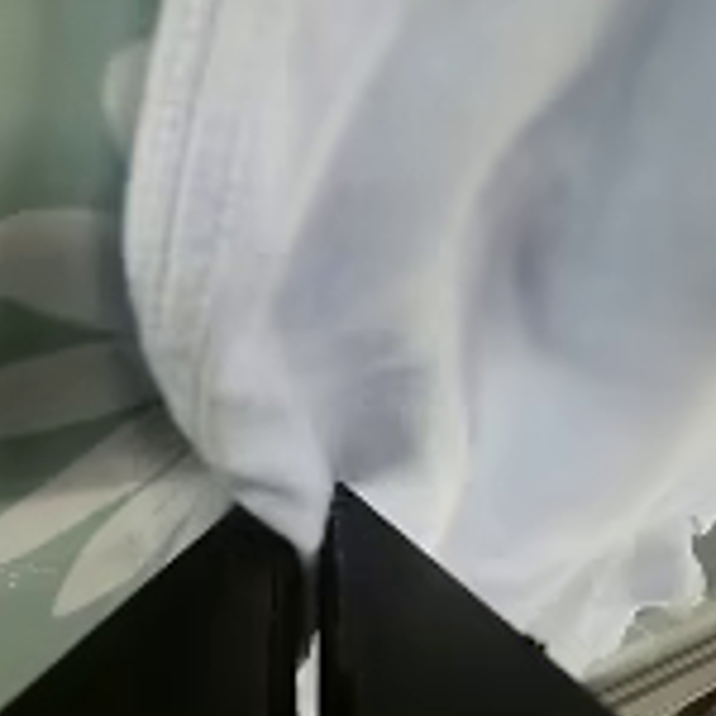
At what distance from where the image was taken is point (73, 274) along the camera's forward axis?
11.9cm

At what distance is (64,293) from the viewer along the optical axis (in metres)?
0.120

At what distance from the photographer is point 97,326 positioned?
0.126 m

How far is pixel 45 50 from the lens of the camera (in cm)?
10.0

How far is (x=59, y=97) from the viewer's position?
0.104 meters

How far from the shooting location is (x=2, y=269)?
0.372 ft
